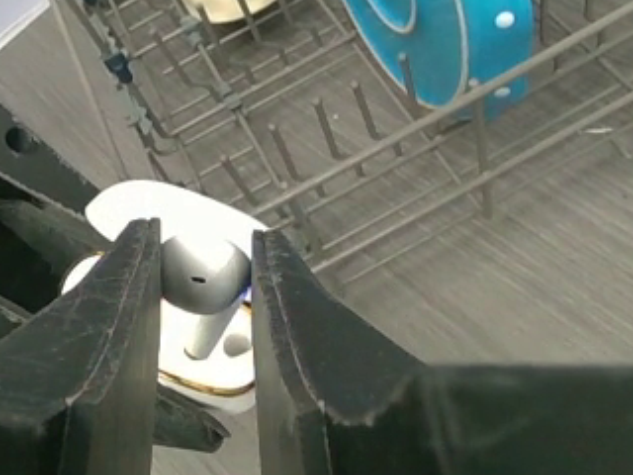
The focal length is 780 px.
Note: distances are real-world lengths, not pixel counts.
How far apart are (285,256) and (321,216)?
0.36 metres

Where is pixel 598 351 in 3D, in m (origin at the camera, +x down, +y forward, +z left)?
(0.057, 0.425, -0.143)

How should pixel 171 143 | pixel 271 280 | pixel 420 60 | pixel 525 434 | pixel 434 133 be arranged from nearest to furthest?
pixel 525 434
pixel 271 280
pixel 420 60
pixel 434 133
pixel 171 143

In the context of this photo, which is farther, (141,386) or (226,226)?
(226,226)

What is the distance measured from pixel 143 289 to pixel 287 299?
0.092ft

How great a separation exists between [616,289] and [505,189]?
0.271ft

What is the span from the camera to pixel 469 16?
0.33 m

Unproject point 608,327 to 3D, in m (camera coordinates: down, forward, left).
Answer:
(0.045, 0.430, -0.150)

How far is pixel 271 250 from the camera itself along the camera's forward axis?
130 millimetres

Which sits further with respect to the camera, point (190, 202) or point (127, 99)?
point (127, 99)

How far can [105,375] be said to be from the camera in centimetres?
8.5

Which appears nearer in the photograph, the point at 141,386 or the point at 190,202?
the point at 141,386

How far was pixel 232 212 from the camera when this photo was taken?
17.7 cm

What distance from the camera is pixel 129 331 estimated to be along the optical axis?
0.340 ft

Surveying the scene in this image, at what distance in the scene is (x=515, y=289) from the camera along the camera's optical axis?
449 mm

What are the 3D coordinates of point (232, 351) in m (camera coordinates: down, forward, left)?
(0.026, 0.179, 0.020)

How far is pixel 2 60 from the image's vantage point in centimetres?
62.3

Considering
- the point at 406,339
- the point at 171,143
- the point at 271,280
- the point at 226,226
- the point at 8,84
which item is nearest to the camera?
the point at 271,280

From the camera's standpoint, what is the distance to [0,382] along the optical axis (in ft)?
0.24

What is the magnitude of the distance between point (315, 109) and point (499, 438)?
0.45 metres

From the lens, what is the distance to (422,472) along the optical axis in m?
0.05

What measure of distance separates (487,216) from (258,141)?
15.7cm

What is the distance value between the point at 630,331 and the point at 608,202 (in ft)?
0.25
